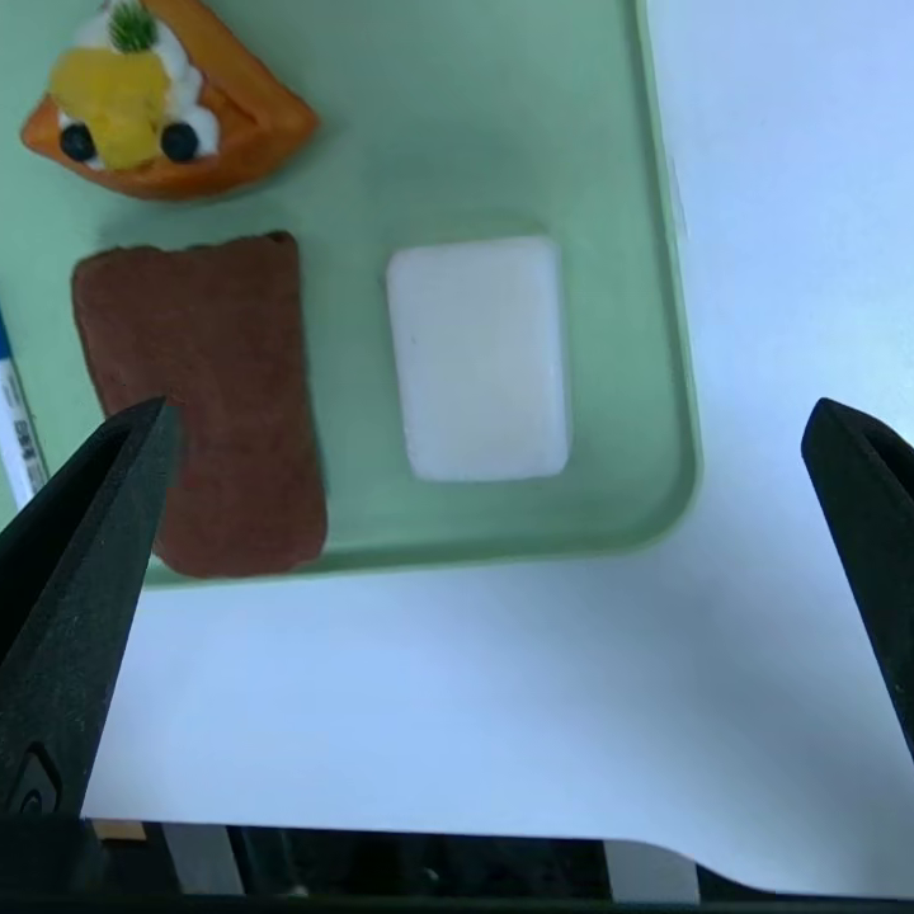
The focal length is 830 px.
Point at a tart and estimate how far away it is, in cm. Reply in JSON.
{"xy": [169, 107], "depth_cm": 27.0}
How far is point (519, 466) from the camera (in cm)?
29.4
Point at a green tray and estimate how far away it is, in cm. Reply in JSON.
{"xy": [639, 382], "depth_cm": 30.1}
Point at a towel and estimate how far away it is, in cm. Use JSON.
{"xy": [201, 394], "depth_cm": 28.4}
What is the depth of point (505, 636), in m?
0.349
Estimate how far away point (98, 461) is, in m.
0.103
